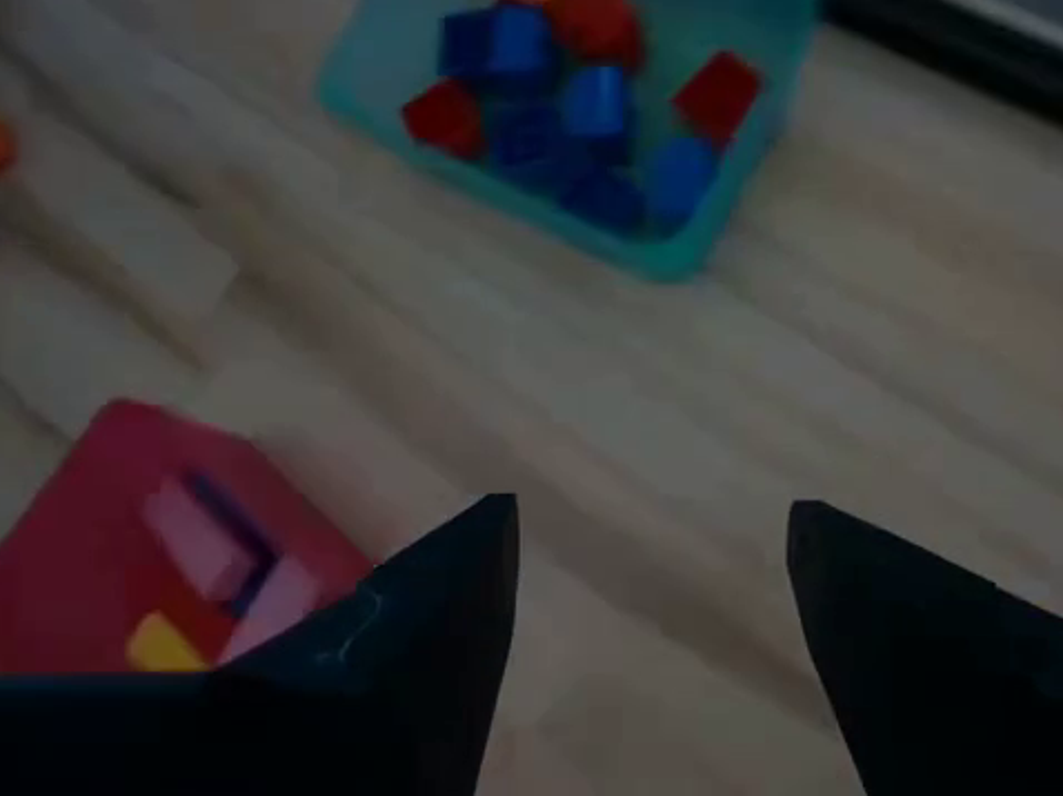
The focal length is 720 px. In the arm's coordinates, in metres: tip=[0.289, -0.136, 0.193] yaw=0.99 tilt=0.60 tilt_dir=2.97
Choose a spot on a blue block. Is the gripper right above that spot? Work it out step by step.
Blue block: at (683, 161)
Where the gripper would land: (748, 529)
Gap right in the picture ~ -0.018 m
Gap up in the picture ~ 0.150 m
Picture right, in the arm's axes = (cos(yaw), sin(yaw)) = (cos(0.99), sin(0.99)) = (0.549, 0.836)
Picture up, in the arm's axes = (-sin(yaw), cos(yaw)) = (-0.836, 0.549)
Move = gap right * picture right + gap up * picture up = -0.018 * (0.549, 0.836) + 0.150 * (-0.836, 0.549) = (-0.135, 0.067) m
New position = tip + move = (0.289, -0.136) + (-0.135, 0.067) = (0.154, -0.069) m
Length of the move = sqrt((-0.135)**2 + 0.067**2) = 0.151 m
Lined up (within 0.02 m)? 0.151 >= 0.02, so no
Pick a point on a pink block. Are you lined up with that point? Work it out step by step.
Pink block: at (214, 561)
Where the gripper would land: (748, 529)
Gap right in the picture ~ -0.229 m
Gap up in the picture ~ -0.015 m
Picture right, in the arm's axes = (cos(yaw), sin(yaw)) = (cos(0.99), sin(0.99)) = (0.549, 0.836)
Picture up, in the arm's axes = (-sin(yaw), cos(yaw)) = (-0.836, 0.549)
Move = gap right * picture right + gap up * picture up = -0.229 * (0.549, 0.836) + (-0.015) * (-0.836, 0.549) = (-0.113, -0.200) m
New position = tip + move = (0.289, -0.136) + (-0.113, -0.200) = (0.176, -0.336) m
Length of the move = sqrt((-0.113)**2 + (-0.200)**2) = 0.230 m
Lined up (within 0.02 m)? 0.230 >= 0.02, so no
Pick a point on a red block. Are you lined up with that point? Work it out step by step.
Red block: at (712, 103)
Where the gripper would land: (748, 529)
Gap right in the picture ~ -0.006 m
Gap up in the picture ~ 0.180 m
Picture right, in the arm's axes = (cos(yaw), sin(yaw)) = (cos(0.99), sin(0.99)) = (0.549, 0.836)
Picture up, in the arm's axes = (-sin(yaw), cos(yaw)) = (-0.836, 0.549)
Move = gap right * picture right + gap up * picture up = -0.006 * (0.549, 0.836) + 0.180 * (-0.836, 0.549) = (-0.154, 0.094) m
New position = tip + move = (0.289, -0.136) + (-0.154, 0.094) = (0.135, -0.042) m
Length of the move = sqrt((-0.154)**2 + 0.094**2) = 0.180 m
Lined up (within 0.02 m)? 0.180 >= 0.02, so no
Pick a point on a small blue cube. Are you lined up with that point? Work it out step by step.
Small blue cube: at (599, 118)
Where the gripper would land: (748, 529)
Gap right in the picture ~ -0.054 m
Gap up in the picture ~ 0.174 m
Picture right, in the arm's axes = (cos(yaw), sin(yaw)) = (cos(0.99), sin(0.99)) = (0.549, 0.836)
Picture up, in the arm's axes = (-sin(yaw), cos(yaw)) = (-0.836, 0.549)
Move = gap right * picture right + gap up * picture up = -0.054 * (0.549, 0.836) + 0.174 * (-0.836, 0.549) = (-0.175, 0.050) m
New position = tip + move = (0.289, -0.136) + (-0.175, 0.050) = (0.114, -0.086) m
Length of the move = sqrt((-0.175)**2 + 0.050**2) = 0.182 m
Lined up (within 0.02 m)? 0.182 >= 0.02, so no
